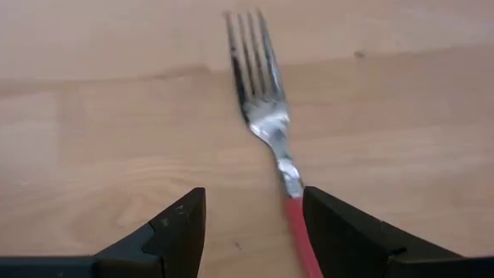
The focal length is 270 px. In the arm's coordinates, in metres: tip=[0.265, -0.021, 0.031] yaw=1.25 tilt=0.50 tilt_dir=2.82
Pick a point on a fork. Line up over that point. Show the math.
Fork: pixel (259, 83)
Going straight down, the gripper lands at: (244, 200)
Error right in the image: about 0.009 m
Error up in the image: about 0.068 m
Image right, in the arm's axes = (cos(yaw), sin(yaw)) = (cos(1.25), sin(1.25)) = (0.315, 0.949)
Image up, in the arm's axes = (-sin(yaw), cos(yaw)) = (-0.949, 0.315)
Move = error right * image right + error up * image up = 0.009 * (0.315, 0.949) + 0.068 * (-0.949, 0.315) = (-0.062, 0.030) m
New position = tip + move = (0.265, -0.021) + (-0.062, 0.030) = (0.203, 0.009) m
Length of the move = sqrt((-0.062)^2 + 0.030^2) = 0.069 m
Lined up before the move (within 0.02 m)? 0.069 >= 0.02, so no
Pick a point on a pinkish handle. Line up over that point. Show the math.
Pinkish handle: pixel (294, 203)
Going straight down, the gripper lands at: (244, 200)
Error right in the image: about 0.027 m
Error up in the image: about -0.003 m
Image right, in the arm's axes = (cos(yaw), sin(yaw)) = (cos(1.25), sin(1.25)) = (0.315, 0.949)
Image up, in the arm's axes = (-sin(yaw), cos(yaw)) = (-0.949, 0.315)
Move = error right * image right + error up * image up = 0.027 * (0.315, 0.949) + (-0.003) * (-0.949, 0.315) = (0.011, 0.025) m
New position = tip + move = (0.265, -0.021) + (0.011, 0.025) = (0.276, 0.004) m
Length of the move = sqrt(0.011^2 + 0.025^2) = 0.027 m
Lined up before the move (within 0.02 m)? 0.027 >= 0.02, so no
